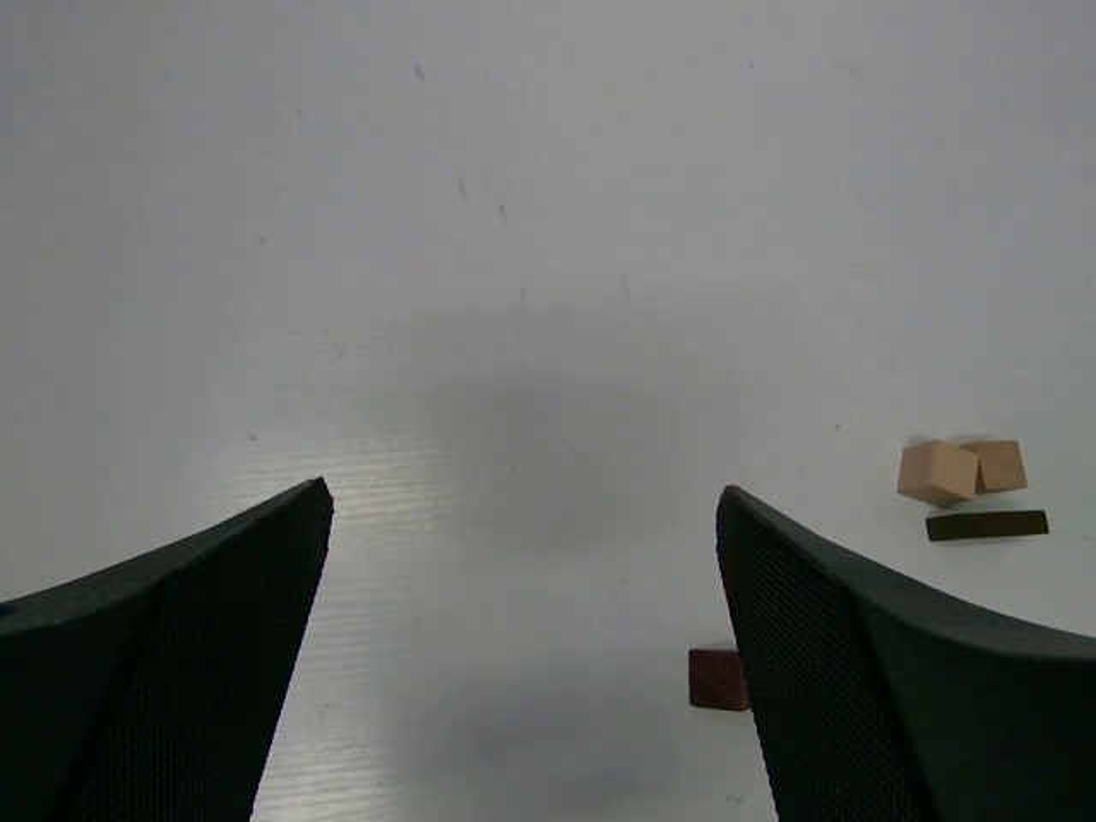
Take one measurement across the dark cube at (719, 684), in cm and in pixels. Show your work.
Real size: about 3.1 cm
Edges: (719, 649), (719, 709)
Size in the image = 709 - 649 = 60 px
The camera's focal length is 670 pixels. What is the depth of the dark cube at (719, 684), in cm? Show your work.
Depth = focal length * real size / size in the image = 670 * 3.1 / 60 = 34.6 cm
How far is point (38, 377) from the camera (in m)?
0.346
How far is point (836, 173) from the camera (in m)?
0.469
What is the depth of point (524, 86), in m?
0.443
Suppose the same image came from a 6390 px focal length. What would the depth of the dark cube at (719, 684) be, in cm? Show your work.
Depth = focal length * real size / size in the image = 6390 * 3.1 / 60 = 330.1 cm
